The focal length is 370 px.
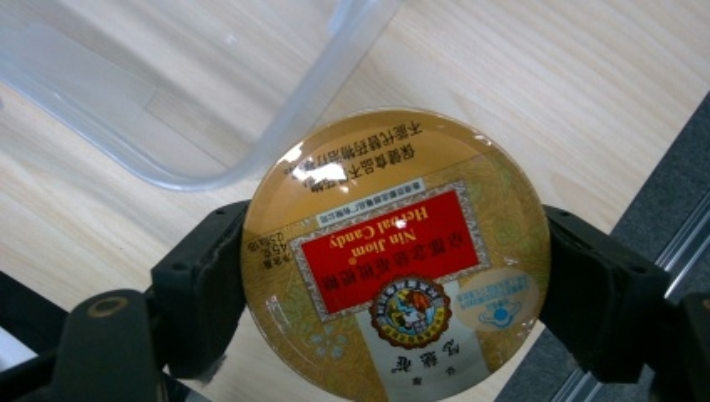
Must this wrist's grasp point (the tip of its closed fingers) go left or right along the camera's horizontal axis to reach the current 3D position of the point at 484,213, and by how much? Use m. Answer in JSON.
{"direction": "right", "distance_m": 0.018}

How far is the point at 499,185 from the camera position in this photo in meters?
0.07

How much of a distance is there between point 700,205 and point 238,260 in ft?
3.94

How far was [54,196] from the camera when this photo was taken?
230 mm

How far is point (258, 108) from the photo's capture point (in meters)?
0.23

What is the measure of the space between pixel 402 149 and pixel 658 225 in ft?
3.62

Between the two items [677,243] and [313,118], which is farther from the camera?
[677,243]

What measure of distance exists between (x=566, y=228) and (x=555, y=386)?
3.677ft

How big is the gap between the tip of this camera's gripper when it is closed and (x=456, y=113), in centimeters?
15.3

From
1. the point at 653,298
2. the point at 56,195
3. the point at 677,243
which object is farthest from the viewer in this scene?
the point at 677,243

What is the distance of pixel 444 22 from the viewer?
0.24m

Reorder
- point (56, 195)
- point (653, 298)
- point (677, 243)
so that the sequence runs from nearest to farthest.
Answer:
point (653, 298) → point (56, 195) → point (677, 243)

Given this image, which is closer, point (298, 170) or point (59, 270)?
point (298, 170)

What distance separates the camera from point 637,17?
0.24 meters

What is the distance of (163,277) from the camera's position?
63 millimetres

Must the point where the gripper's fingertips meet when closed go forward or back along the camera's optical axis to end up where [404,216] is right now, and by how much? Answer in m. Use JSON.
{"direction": "back", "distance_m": 0.037}

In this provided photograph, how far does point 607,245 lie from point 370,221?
4.8 cm

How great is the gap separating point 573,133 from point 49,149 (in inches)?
13.38

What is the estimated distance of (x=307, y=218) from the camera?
76mm

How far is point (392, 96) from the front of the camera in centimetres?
23.6

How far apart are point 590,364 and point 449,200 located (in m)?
0.04

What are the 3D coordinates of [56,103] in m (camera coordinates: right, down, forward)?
(-0.188, -0.062, 0.228)

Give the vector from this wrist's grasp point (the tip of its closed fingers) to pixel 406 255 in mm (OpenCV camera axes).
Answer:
(2, 5, -36)

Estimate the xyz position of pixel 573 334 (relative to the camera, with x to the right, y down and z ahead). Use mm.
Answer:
(46, 28, 76)

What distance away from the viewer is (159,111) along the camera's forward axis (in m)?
0.23

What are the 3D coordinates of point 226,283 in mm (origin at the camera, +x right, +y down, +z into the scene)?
(-26, 17, 74)
